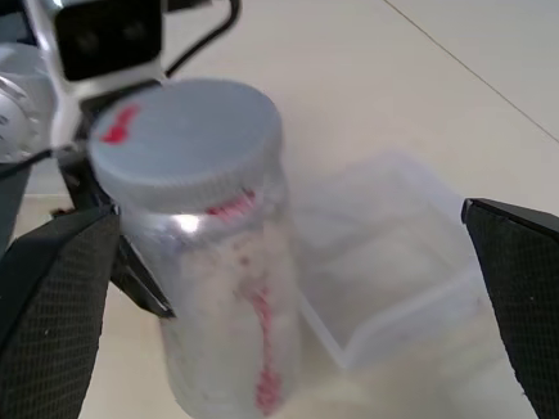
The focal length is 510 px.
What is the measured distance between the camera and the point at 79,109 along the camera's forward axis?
209 millimetres

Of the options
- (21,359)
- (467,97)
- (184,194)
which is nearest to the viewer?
(21,359)

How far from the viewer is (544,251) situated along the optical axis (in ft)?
0.260

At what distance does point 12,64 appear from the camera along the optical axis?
0.269 meters

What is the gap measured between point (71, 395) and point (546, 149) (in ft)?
1.323

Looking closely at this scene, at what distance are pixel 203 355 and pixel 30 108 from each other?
182 millimetres

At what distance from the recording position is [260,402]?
0.190 metres

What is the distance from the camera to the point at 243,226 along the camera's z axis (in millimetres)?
140

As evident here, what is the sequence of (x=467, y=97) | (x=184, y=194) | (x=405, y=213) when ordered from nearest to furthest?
(x=184, y=194)
(x=405, y=213)
(x=467, y=97)

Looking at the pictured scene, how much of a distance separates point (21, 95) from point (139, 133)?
165mm

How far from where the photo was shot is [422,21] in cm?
59.0

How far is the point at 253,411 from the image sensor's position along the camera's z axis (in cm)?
19.2

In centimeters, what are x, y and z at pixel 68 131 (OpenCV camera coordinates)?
(-9.0, -3.3, 21.1)

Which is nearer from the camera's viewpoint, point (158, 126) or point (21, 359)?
point (21, 359)

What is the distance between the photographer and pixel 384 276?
0.317m

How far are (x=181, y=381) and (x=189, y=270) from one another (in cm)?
6.4

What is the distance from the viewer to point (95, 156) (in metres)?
0.136

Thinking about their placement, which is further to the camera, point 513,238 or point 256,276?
point 256,276

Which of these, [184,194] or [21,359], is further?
[184,194]

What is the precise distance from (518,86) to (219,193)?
42.2 centimetres

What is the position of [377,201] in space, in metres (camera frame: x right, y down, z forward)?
(0.069, -0.006, 0.365)

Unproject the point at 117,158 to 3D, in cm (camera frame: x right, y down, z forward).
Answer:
(-4.3, -1.4, 13.3)
